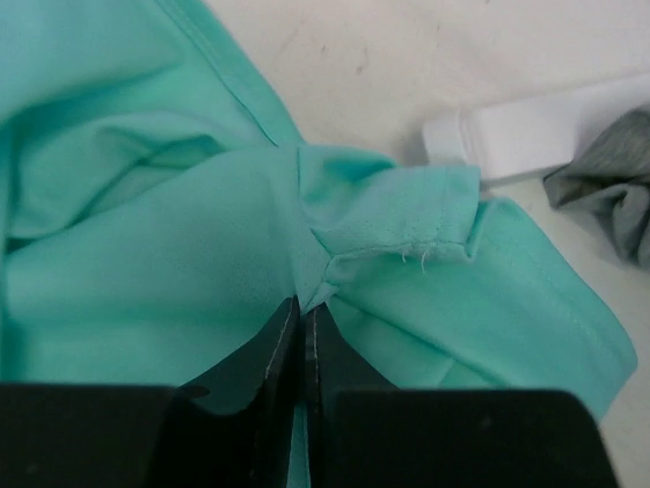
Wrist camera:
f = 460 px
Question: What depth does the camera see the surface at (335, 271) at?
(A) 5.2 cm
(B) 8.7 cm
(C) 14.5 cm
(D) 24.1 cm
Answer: (C) 14.5 cm

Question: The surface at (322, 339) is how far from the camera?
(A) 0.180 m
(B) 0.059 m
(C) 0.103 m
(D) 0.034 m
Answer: (C) 0.103 m

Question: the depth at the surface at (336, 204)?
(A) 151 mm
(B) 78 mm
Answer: (A) 151 mm

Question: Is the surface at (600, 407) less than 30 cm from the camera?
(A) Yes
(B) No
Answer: (A) Yes

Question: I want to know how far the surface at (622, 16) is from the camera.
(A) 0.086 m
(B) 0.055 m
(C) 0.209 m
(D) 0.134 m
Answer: (C) 0.209 m

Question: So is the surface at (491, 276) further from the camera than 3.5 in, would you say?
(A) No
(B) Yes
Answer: (B) Yes

